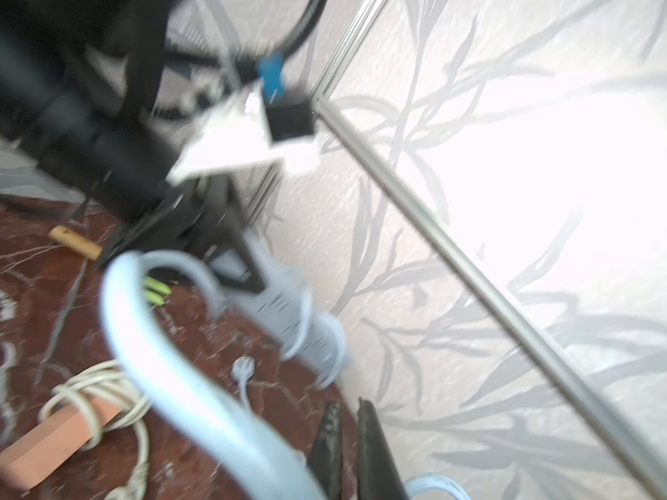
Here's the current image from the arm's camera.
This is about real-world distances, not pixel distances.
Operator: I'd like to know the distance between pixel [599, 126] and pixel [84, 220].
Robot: About 0.880 metres
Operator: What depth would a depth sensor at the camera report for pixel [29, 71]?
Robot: About 0.131 metres
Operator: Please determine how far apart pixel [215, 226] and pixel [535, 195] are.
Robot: About 0.495 metres
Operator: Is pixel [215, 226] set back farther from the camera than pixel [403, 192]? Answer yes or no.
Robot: No
